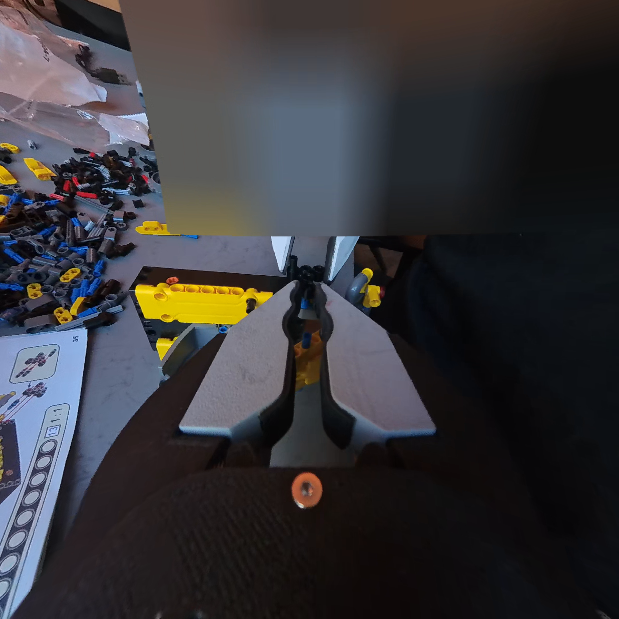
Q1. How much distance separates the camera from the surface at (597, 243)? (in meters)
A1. 0.153

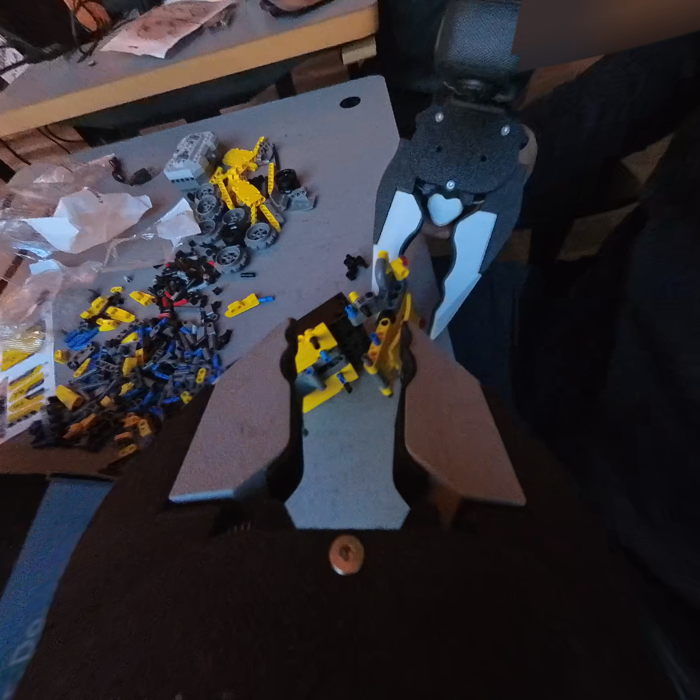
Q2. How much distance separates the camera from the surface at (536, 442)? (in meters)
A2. 0.074

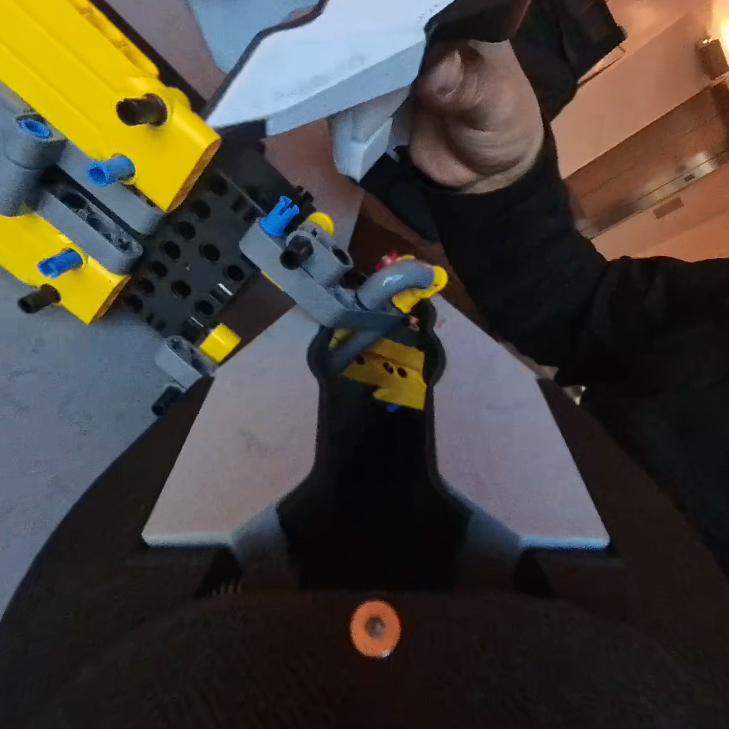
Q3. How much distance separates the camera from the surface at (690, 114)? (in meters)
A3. 4.418

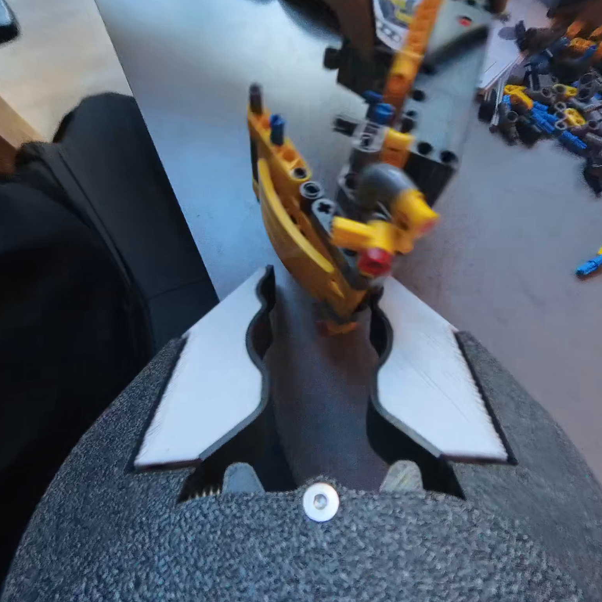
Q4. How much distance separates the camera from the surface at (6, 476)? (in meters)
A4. 0.154

